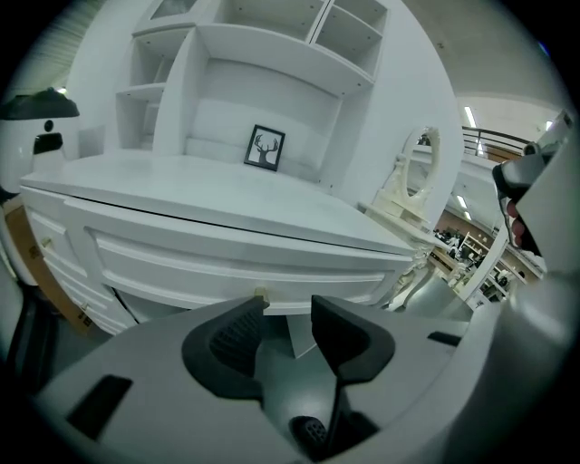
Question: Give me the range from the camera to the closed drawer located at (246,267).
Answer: 0.158 metres

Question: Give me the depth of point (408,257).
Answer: 0.249 metres

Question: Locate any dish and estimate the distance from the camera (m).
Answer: This photo doesn't show any dish.

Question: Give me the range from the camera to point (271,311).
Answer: 0.185 metres

